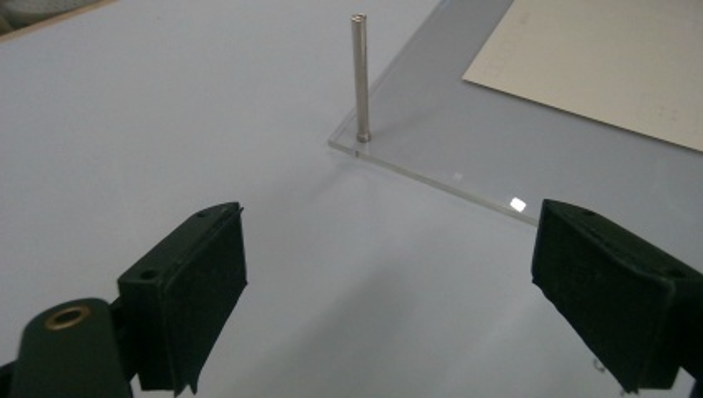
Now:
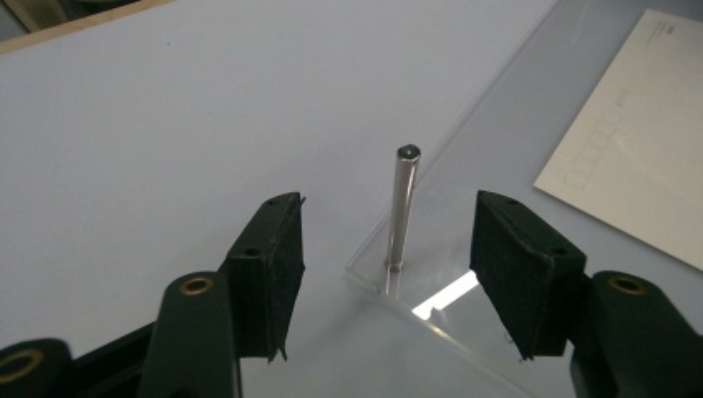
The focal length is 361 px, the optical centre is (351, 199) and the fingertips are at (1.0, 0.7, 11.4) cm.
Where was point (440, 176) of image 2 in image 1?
[393, 81]
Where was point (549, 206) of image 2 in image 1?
[475, 91]
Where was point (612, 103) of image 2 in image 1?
[517, 22]
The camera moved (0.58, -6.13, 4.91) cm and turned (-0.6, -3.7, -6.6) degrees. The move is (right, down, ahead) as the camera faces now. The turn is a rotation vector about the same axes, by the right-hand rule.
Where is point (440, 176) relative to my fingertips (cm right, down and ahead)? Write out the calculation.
Match in image 1: (393, 81)
Lens distortion: small
With the camera's turn undone = (393, 81) rotated by (0.6, 3.7, 6.6) degrees = (431, 83)
Shift in y = 83 - 176 = -93 px
Pixels from centre = 83 - 199 = -116 px
Depth = (focal length * move down - pixels from centre * move ahead) / shift = (361 * (-6.13) - (-116) * 4.91) / (-93) = (-2212.93 - (-569.56)) / (-93) = -1643.37 / (-93) = 17.7 cm
Right of the camera = (x - centre x) * depth / focal length = (440 - 351) * 17.7 / 361 = 4.4 cm
Down from the camera = (y - centre y) * depth / focal length = (176 - 199) * 17.7 / 361 = -1.1 cm
From the fingertips = (right, down, depth) - fingertips = (4.4, -1.1, 17.7) - (1.0, 0.7, 11.4) = (3.4, -1.8, 6.3) cm
Between the fingers? no
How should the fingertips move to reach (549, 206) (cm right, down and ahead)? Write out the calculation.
Match in image 1: (475, 91)
Lens distortion: small
With the camera's turn undone = (475, 91) rotated by (0.6, 3.7, 6.6) degrees = (514, 101)
Shift in y = 101 - 206 = -105 px
Pixels from centre = 101 - 199 = -98 px
Depth = (focal length * move down - pixels from centre * move ahead) / shift = (361 * (-6.13) - (-98) * 4.91) / (-105) = (-2212.93 - (-481.18)) / (-105) = -1731.75 / (-105) = 16.5 cm
Right of the camera = (x - centre x) * depth / focal length = (549 - 351) * 16.5 / 361 = 9.0 cm
Down from the camera = (y - centre y) * depth / focal length = (206 - 199) * 16.5 / 361 = 0.3 cm
From the fingertips = (right, down, depth) - fingertips = (9.0, 0.3, 16.5) - (1.0, 0.7, 11.4) = (8.0, -0.4, 5.1) cm
Between the fingers? no
